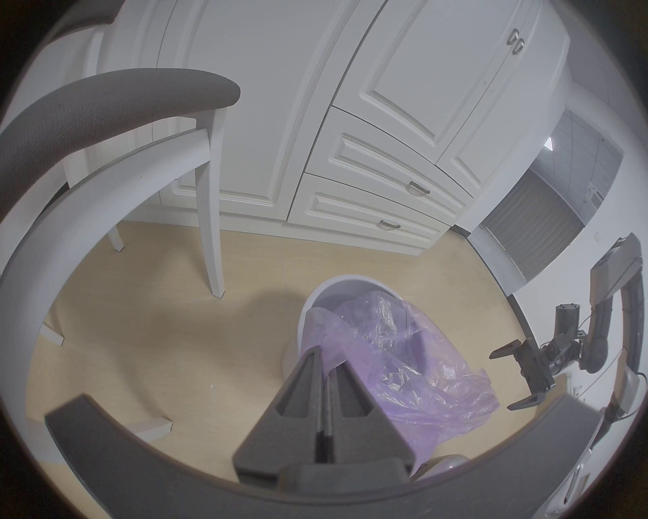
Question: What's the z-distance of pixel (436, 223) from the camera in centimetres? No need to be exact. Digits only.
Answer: 73

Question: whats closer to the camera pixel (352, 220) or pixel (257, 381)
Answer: pixel (257, 381)

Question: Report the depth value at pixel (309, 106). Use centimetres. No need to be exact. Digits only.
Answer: 31

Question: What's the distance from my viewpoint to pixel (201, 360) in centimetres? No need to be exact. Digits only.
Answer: 30

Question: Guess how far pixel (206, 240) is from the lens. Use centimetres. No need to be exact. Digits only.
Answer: 27

